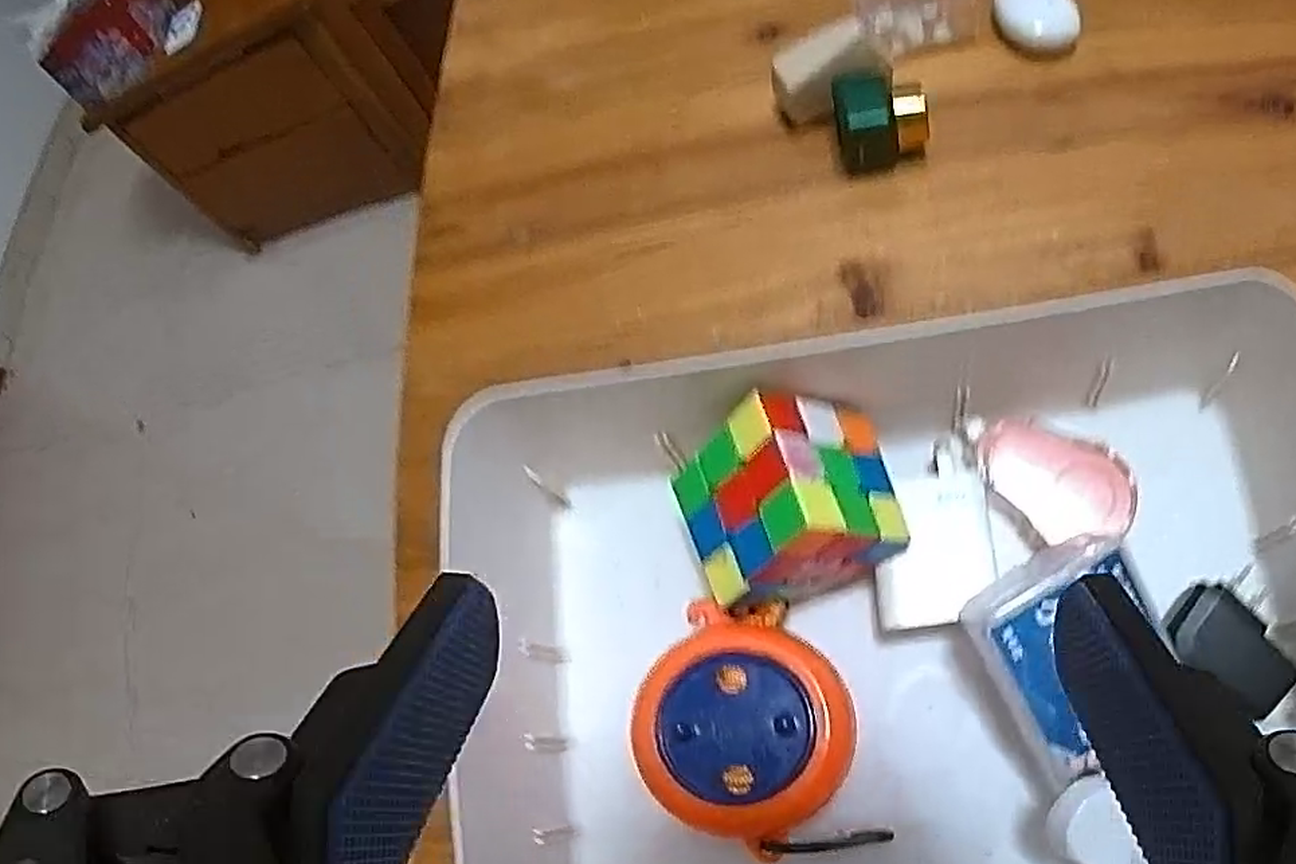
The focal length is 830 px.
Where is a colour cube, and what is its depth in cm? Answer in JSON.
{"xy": [787, 496], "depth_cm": 25.9}
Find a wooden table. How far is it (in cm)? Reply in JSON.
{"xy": [1036, 219], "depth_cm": 37.1}
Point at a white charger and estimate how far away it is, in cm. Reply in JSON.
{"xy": [935, 583], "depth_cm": 28.6}
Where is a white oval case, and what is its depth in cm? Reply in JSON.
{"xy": [1036, 11], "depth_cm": 39.9}
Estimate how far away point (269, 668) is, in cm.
101.9
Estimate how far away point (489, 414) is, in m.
0.28
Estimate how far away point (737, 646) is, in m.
0.27
